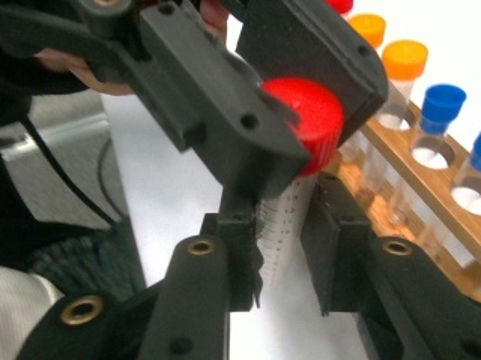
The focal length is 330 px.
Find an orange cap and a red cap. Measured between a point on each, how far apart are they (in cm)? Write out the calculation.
Orange cap: pixel (403, 57), depth ≈ 15.3 cm
Red cap: pixel (322, 123), depth ≈ 8.2 cm
Gap across the image ≈ 7.0 cm
Depth gap = 15.3 − 8.2 = 7.1 cm
Distance = √(gap across the image² + depth gap²) = √(7.0² + 7.1²) = 10.0 cm
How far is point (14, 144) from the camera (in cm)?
121.0
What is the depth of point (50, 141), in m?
1.233
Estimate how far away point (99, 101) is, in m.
1.351
